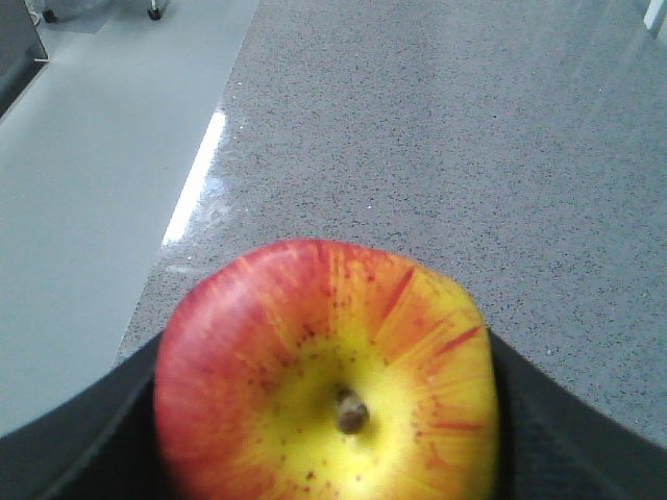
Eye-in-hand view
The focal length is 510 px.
Point (66, 136) closer than 360 cm to the lens? (Y/N)
Answer:
Y.
If you measured from the camera, would point (304, 372) or point (78, 149) be closer?
Answer:
point (304, 372)
what is distance of point (512, 139) to the camera
(Unit: centimeters) Just the number.
Answer:
67.5
What's the depth of point (453, 117) in this frame, in centimeters? Just the number.
Answer:
70.3
How far away from the viewer does point (85, 61) sit, in centimeters? Just the number.
Answer:
227.7
Please determine how far apart point (327, 190) and point (512, 139) are. (Unit: centimeters) Just the number.
Answer:
26.1
Estimate the camera's range to point (327, 190). (Unit: centimeters) Just the number.
Answer:
60.4
Distance, point (304, 372) to point (453, 117), in centimeters? Just the number.
Answer:
66.4
